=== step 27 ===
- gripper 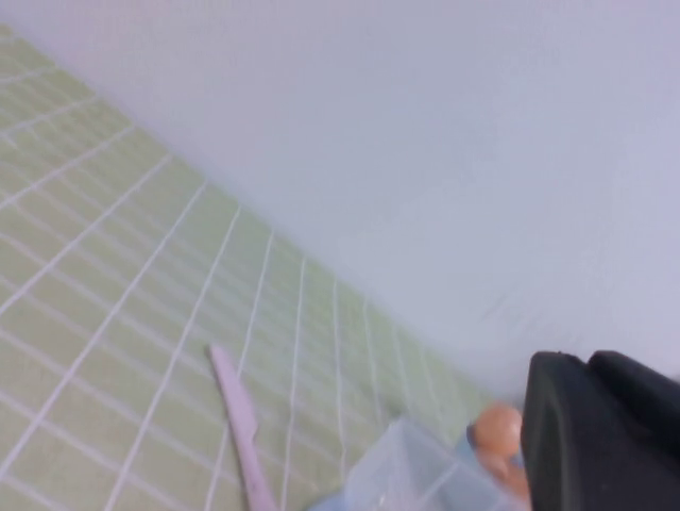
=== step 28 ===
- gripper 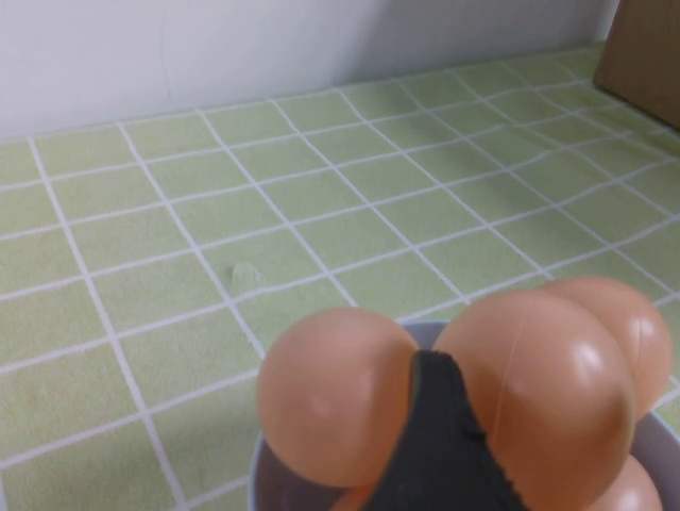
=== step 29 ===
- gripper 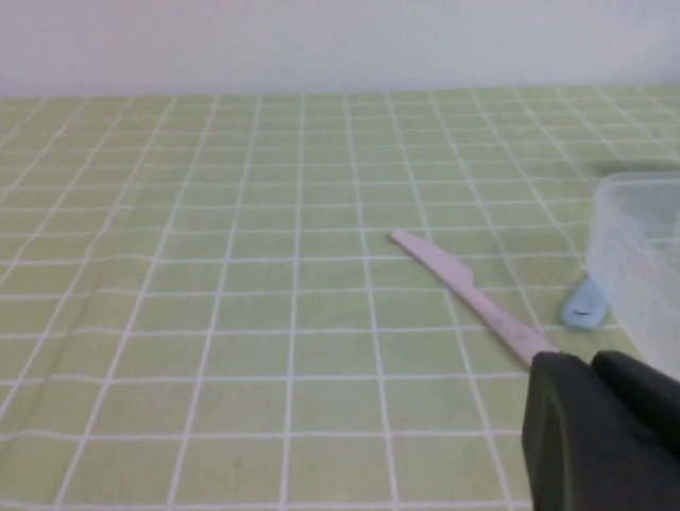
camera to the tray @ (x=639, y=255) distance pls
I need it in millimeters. ~354mm
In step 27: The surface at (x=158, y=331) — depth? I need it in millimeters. ~446mm
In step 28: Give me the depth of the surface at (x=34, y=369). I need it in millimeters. ~262mm
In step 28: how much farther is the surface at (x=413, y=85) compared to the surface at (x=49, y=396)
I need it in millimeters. ~282mm
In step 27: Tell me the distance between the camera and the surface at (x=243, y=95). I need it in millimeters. ~735mm
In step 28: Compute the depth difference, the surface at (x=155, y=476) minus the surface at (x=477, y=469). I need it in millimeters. ~156mm
